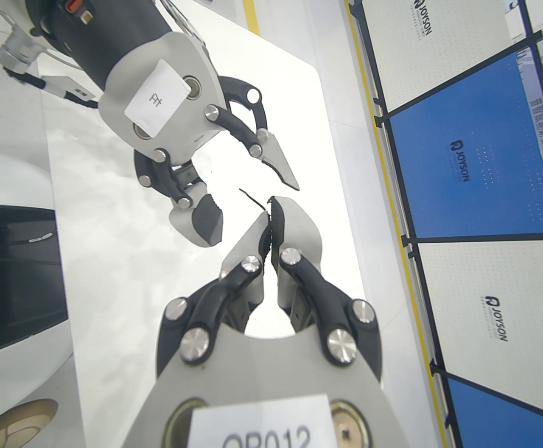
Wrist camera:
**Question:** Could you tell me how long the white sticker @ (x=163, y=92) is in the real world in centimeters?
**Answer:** 3.8 centimetres

